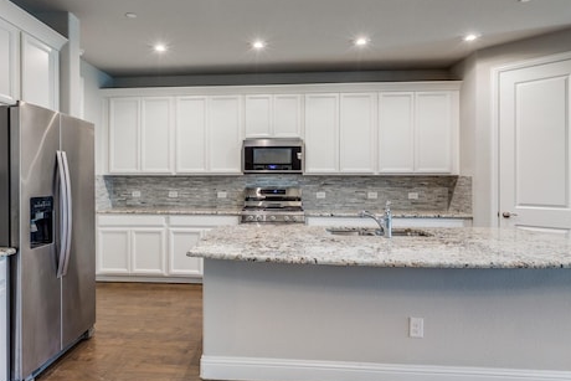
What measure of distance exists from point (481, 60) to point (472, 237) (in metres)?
2.53

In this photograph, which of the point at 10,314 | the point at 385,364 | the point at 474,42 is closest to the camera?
the point at 10,314

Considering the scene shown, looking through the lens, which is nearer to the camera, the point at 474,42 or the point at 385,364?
the point at 385,364

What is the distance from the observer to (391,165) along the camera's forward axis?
4770mm

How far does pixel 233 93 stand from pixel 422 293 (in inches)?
128

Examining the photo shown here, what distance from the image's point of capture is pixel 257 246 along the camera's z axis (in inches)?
88.9

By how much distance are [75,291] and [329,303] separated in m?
1.80

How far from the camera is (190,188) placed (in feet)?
16.4

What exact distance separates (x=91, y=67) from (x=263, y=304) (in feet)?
12.0

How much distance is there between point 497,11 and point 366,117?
1736 millimetres

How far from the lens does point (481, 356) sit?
8.18 ft

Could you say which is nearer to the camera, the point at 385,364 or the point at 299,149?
the point at 385,364

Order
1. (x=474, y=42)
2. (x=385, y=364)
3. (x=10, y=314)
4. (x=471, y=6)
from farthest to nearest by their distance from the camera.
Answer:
1. (x=474, y=42)
2. (x=471, y=6)
3. (x=385, y=364)
4. (x=10, y=314)

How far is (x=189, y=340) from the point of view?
300 cm

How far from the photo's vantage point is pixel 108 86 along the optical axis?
485 cm

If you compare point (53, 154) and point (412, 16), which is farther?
point (412, 16)

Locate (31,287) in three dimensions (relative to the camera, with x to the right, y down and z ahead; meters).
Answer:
(-1.53, 0.58, 2.18)

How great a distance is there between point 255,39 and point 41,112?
2.17 metres

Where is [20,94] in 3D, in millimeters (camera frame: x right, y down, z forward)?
(-1860, -670, 2484)

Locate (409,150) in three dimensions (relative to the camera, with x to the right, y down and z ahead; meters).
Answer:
(1.46, -0.48, 4.76)

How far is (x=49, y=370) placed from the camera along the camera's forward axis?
2442mm

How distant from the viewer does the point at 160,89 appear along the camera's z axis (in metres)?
4.64

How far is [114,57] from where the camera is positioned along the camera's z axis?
4149mm
